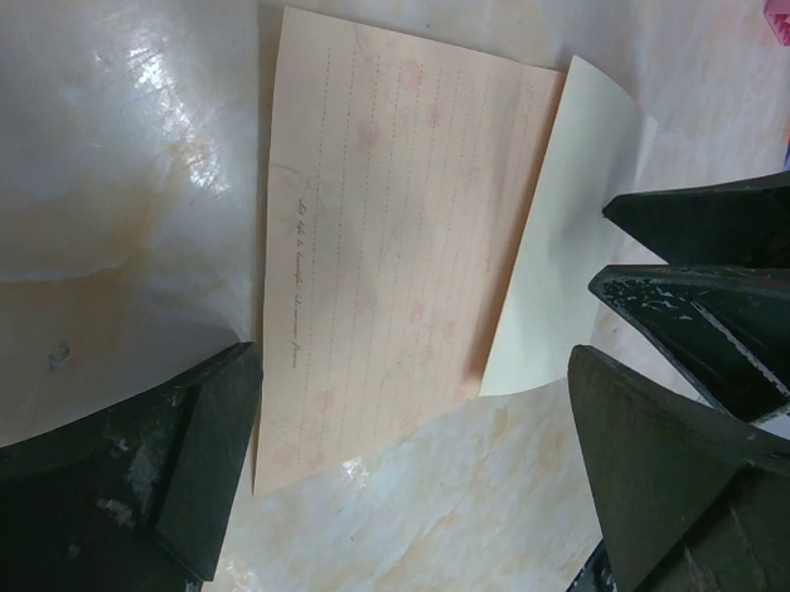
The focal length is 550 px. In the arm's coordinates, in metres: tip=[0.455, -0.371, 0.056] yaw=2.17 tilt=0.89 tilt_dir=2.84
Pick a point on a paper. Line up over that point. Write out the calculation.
Paper: at (413, 119)
Going straight down, the gripper lands at: (333, 322)
Offset right in the image ≈ 0.031 m
Offset up in the image ≈ 0.060 m
Image right, in the arm's axes = (cos(yaw), sin(yaw)) = (cos(2.17), sin(2.17)) = (-0.564, 0.826)
Image up, in the arm's axes = (-sin(yaw), cos(yaw)) = (-0.826, -0.564)
Move = offset right × image right + offset up × image up = 0.031 × (-0.564, 0.826) + 0.060 × (-0.826, -0.564) = (-0.067, -0.008) m
Goal = tip + move = (0.455, -0.371) + (-0.067, -0.008) = (0.388, -0.379) m
Distance to move = √((-0.067)² + (-0.008)²) = 0.067 m
Lined up before the move (within 0.02 m)? 0.067 ≥ 0.02, so no
